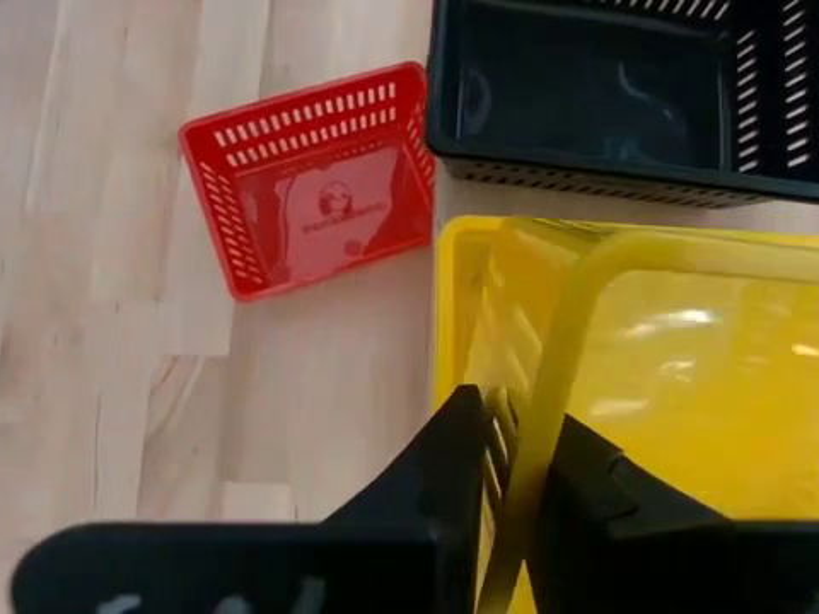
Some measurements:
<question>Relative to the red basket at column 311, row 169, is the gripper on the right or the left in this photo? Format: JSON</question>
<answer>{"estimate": "right"}</answer>
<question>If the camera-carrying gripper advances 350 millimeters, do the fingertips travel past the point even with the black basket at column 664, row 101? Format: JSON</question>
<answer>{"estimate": true}</answer>
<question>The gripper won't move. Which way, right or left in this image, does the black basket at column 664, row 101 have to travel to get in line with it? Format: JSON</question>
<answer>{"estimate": "left"}</answer>
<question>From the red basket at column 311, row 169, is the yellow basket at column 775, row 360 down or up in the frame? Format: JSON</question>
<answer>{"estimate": "down"}</answer>
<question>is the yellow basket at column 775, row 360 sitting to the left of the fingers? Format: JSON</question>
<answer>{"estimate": false}</answer>
